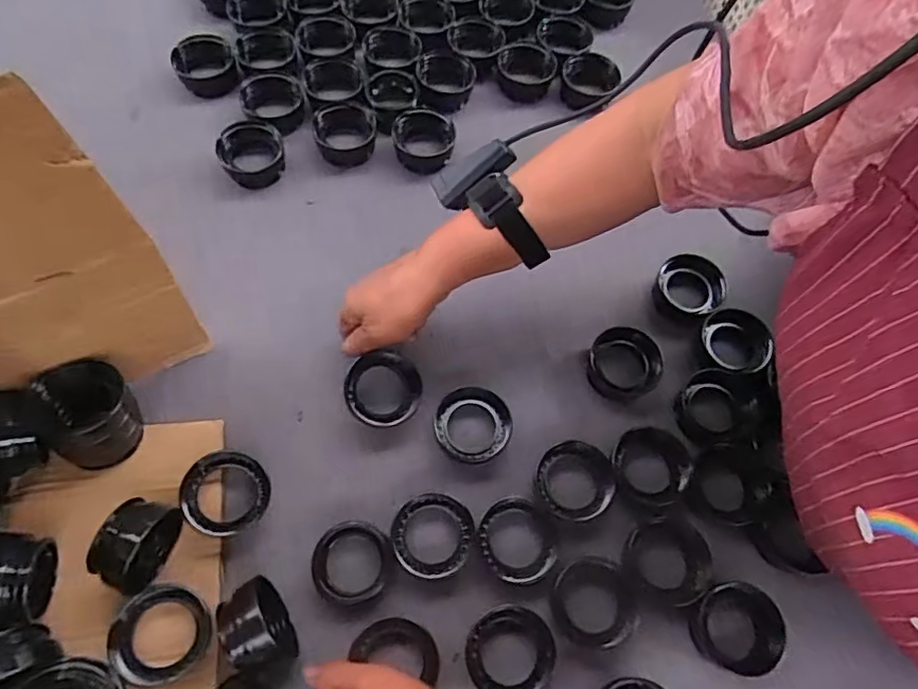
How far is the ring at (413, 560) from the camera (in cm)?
51.0
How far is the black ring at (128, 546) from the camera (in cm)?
46.7
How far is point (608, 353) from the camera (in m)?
0.560
